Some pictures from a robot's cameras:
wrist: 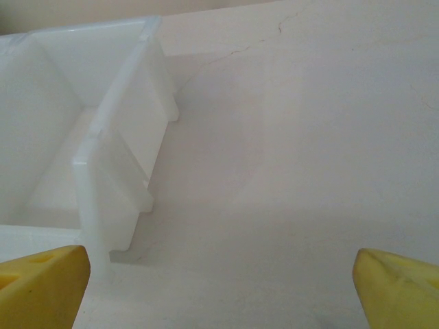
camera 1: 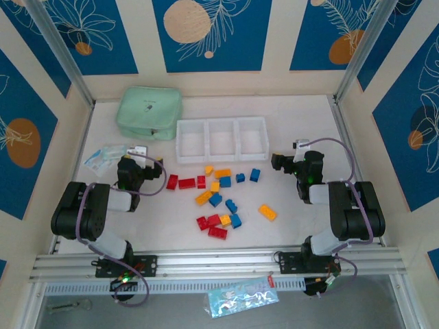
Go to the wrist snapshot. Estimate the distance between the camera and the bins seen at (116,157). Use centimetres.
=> 14.4
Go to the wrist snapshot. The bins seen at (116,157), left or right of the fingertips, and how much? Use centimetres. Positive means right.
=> -5.6
